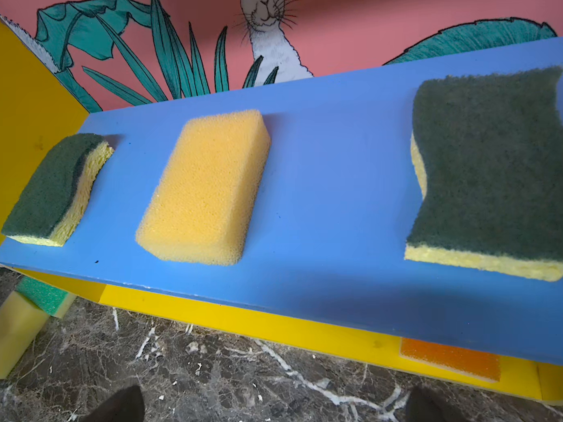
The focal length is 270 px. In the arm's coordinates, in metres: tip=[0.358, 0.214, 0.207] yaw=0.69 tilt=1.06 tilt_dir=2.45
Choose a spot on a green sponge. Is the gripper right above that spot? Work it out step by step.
Green sponge: at (512, 212)
Going straight down, the gripper lands at: (338, 420)
Offset right in the picture ≈ 0.107 m
Offset up in the picture ≈ 0.068 m
Picture right, in the arm's axes = (cos(yaw), sin(yaw)) = (cos(0.69), sin(0.69)) = (0.771, 0.637)
Picture up, in the arm's axes = (-sin(yaw), cos(yaw)) = (-0.637, 0.771)
Move = offset right × picture right + offset up × picture up = 0.107 × (0.771, 0.637) + 0.068 × (-0.637, 0.771) = (0.039, 0.121) m
Goal = tip + move = (0.358, 0.214) + (0.039, 0.121) = (0.397, 0.335) m
Distance to move = √(0.039² + 0.121²) = 0.127 m
Lined up (within 0.02 m)? 0.127 ≥ 0.02, so no
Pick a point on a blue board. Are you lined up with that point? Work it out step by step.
Blue board: at (322, 267)
Going straight down, the gripper lands at: (338, 420)
Offset right in the picture ≈ 0.018 m, after correcting for the viewing angle (in raw pixels, the point is left of the landing spot)
Offset up in the picture ≈ 0.069 m
Picture right, in the arm's axes = (cos(yaw), sin(yaw)) = (cos(0.69), sin(0.69)) = (0.771, 0.637)
Picture up, in the arm's axes = (-sin(yaw), cos(yaw)) = (-0.637, 0.771)
Move = offset right × picture right + offset up × picture up = 0.018 × (0.771, 0.637) + 0.069 × (-0.637, 0.771) = (-0.030, 0.065) m
Goal = tip + move = (0.358, 0.214) + (-0.030, 0.065) = (0.328, 0.279) m
Distance to move = √((-0.030)² + 0.065²) = 0.072 m
Lined up (within 0.02 m)? 0.072 ≥ 0.02, so no
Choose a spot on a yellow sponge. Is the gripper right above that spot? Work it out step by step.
Yellow sponge: at (198, 213)
Going straight down, the gripper lands at: (338, 420)
Offset right in the picture ≈ -0.053 m
Offset up in the picture ≈ 0.105 m
Picture right, in the arm's axes = (cos(yaw), sin(yaw)) = (cos(0.69), sin(0.69)) = (0.771, 0.637)
Picture up, in the arm's axes = (-sin(yaw), cos(yaw)) = (-0.637, 0.771)
Move = offset right × picture right + offset up × picture up = -0.053 × (0.771, 0.637) + 0.105 × (-0.637, 0.771) = (-0.108, 0.047) m
Goal = tip + move = (0.358, 0.214) + (-0.108, 0.047) = (0.250, 0.261) m
Distance to move = √((-0.108)² + 0.047²) = 0.118 m
Lined up (within 0.02 m)? 0.118 ≥ 0.02, so no
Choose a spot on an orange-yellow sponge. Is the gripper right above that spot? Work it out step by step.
Orange-yellow sponge: at (460, 360)
Going straight down, the gripper lands at: (338, 420)
Offset right in the picture ≈ 0.105 m
Offset up in the picture ≈ 0.036 m
Picture right, in the arm's axes = (cos(yaw), sin(yaw)) = (cos(0.69), sin(0.69)) = (0.771, 0.637)
Picture up, in the arm's axes = (-sin(yaw), cos(yaw)) = (-0.637, 0.771)
Move = offset right × picture right + offset up × picture up = 0.105 × (0.771, 0.637) + 0.036 × (-0.637, 0.771) = (0.058, 0.095) m
Goal = tip + move = (0.358, 0.214) + (0.058, 0.095) = (0.416, 0.309) m
Distance to move = √(0.058² + 0.095²) = 0.111 m
Lined up (within 0.02 m)? 0.111 ≥ 0.02, so no
